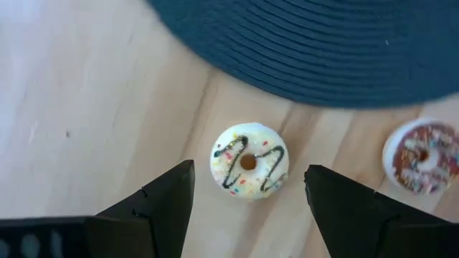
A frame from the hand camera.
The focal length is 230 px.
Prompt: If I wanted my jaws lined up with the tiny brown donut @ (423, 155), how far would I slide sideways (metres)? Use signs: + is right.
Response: 0.115

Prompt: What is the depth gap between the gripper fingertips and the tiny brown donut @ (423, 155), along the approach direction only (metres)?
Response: 0.039

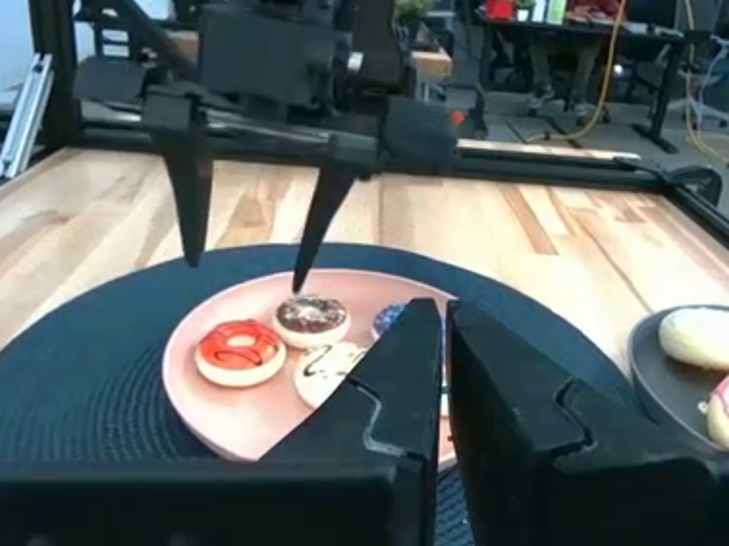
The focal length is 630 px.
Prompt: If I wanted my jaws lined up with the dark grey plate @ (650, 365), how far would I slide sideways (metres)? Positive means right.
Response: 0.152

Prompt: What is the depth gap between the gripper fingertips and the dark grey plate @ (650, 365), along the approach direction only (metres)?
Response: 0.249

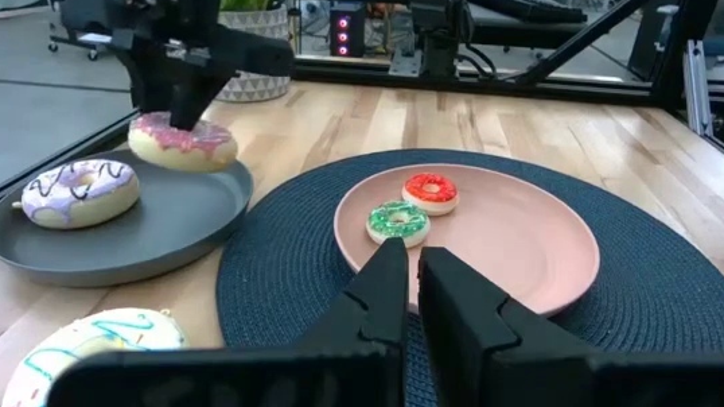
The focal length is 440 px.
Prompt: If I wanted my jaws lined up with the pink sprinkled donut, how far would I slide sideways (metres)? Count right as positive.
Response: -0.168

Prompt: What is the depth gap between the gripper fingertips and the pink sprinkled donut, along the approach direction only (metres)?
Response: 0.242

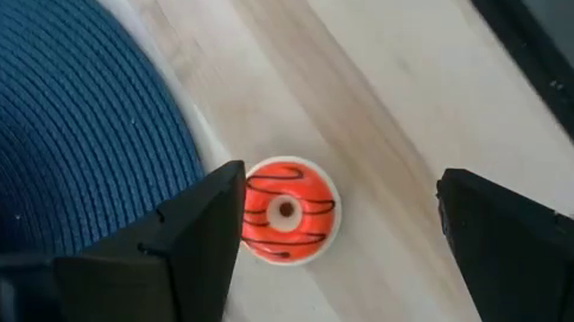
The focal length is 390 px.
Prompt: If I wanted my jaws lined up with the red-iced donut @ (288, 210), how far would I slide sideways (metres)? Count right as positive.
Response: -0.021

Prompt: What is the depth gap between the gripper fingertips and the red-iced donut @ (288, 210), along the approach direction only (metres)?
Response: 0.052

